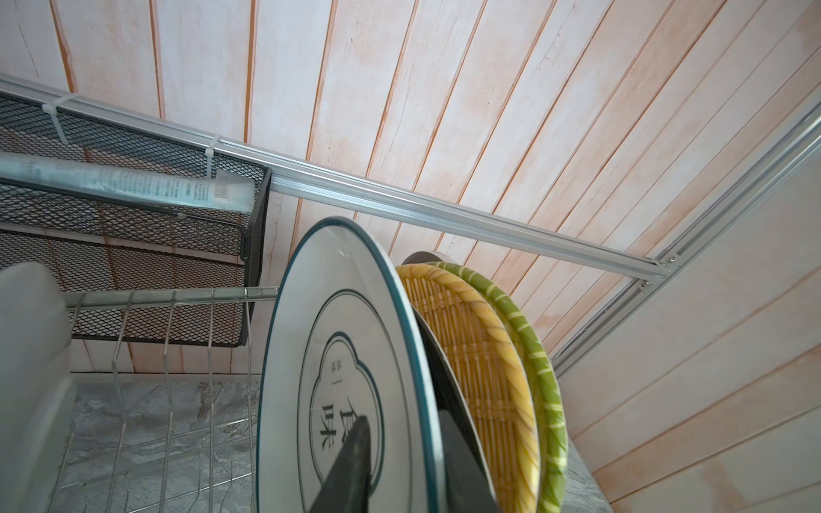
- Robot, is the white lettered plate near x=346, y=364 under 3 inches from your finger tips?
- Yep.
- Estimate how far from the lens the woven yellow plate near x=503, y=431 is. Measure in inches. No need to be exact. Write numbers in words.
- Five inches.
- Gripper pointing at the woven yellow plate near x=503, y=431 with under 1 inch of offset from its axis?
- Nope.
